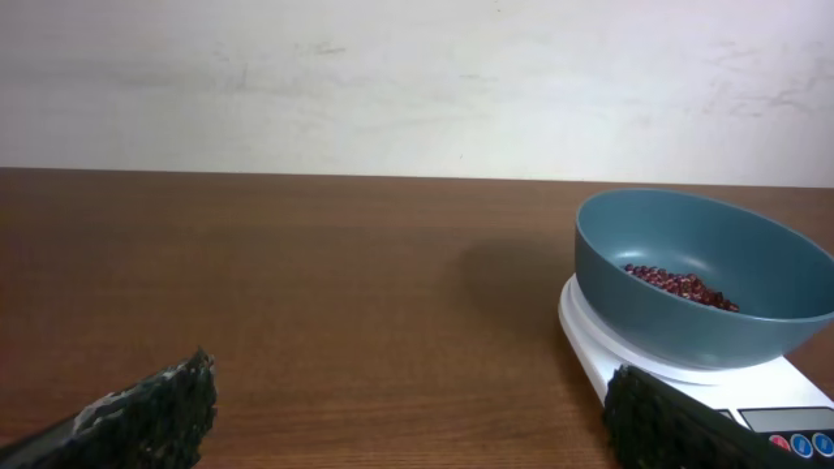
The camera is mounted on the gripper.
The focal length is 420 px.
depth to the bowl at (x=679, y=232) (centimetres) = 37.2
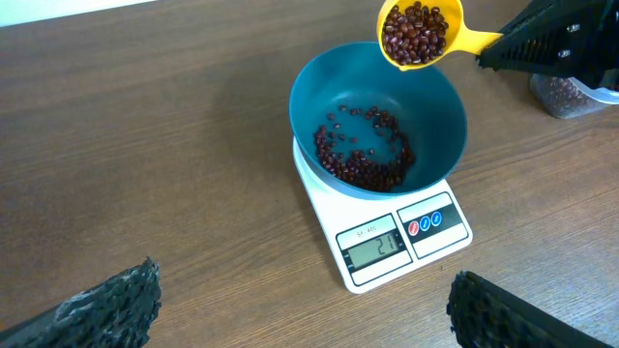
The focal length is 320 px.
depth to the display (centimetres) = 32.7
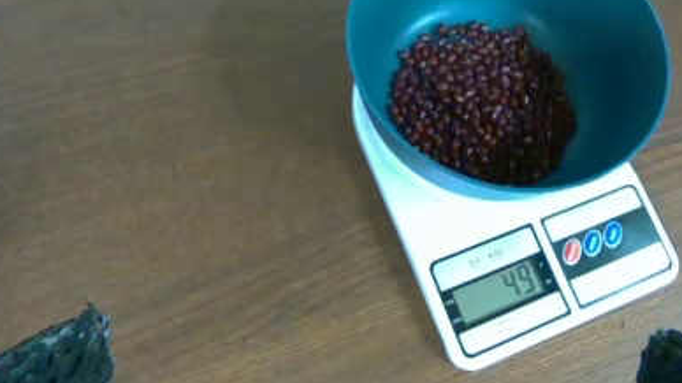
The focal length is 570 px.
depth to the display (centimetres) = 32.6
